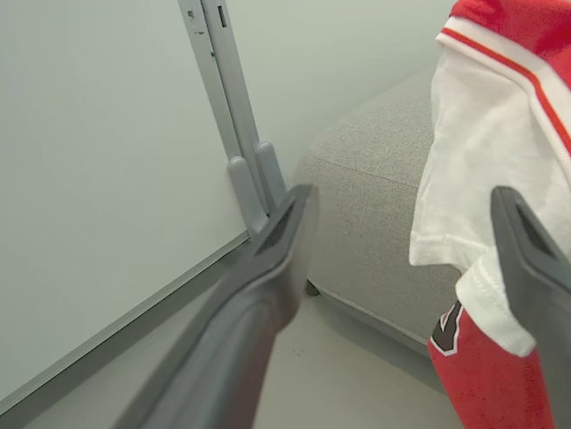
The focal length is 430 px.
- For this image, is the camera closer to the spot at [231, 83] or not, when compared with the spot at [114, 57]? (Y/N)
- N.
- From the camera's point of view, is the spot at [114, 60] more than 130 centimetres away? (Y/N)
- N.
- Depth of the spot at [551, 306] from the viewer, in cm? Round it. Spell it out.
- Seven centimetres.
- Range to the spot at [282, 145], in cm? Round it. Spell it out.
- Ninety-three centimetres.
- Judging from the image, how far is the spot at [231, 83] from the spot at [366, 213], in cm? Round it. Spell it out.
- Forty-two centimetres.
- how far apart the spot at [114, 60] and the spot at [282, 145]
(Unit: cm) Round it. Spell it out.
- Thirty-six centimetres.
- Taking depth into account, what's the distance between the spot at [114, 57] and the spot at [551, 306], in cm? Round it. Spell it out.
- Seventy-one centimetres.
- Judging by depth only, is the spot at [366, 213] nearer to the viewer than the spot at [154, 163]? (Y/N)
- Y.
